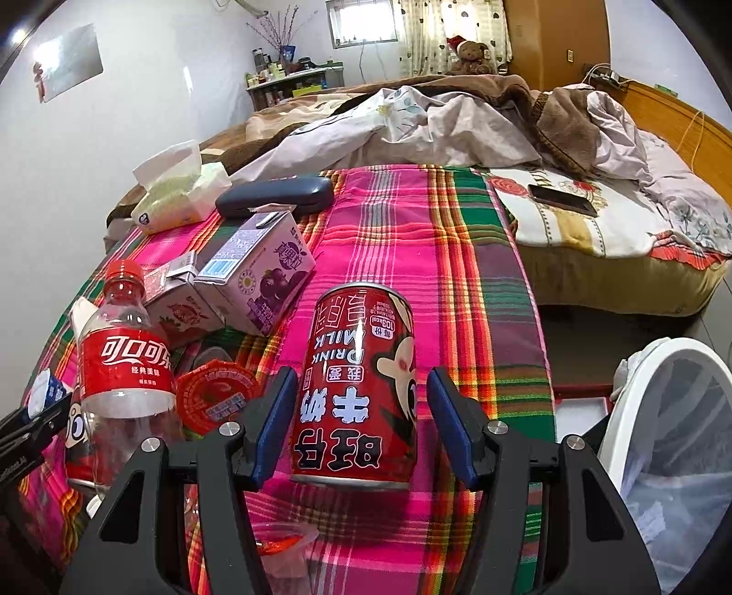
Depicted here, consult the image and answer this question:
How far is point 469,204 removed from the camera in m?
0.248

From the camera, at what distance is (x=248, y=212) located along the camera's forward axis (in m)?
0.281

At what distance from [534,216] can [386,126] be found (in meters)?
0.333

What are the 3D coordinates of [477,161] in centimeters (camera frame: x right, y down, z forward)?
(27.6, -33.0, 55.5)

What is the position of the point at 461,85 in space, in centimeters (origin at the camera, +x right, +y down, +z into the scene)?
(26.3, -55.9, 52.6)

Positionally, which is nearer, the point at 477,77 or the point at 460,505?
the point at 460,505

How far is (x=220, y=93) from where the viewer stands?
1.439m

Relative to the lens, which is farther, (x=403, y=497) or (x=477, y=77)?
(x=477, y=77)

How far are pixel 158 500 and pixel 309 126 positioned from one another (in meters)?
0.601

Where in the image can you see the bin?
(641, 412)

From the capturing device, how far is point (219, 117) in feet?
4.989

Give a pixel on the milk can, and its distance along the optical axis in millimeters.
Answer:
(357, 389), 95 millimeters

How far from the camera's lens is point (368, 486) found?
0.079 m

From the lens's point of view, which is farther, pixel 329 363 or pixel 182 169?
pixel 182 169

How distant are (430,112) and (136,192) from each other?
77.9 cm

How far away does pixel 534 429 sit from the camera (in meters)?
0.112

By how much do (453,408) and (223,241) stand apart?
0.272m

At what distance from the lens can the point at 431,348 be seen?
6.06 inches

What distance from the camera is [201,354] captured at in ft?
0.572
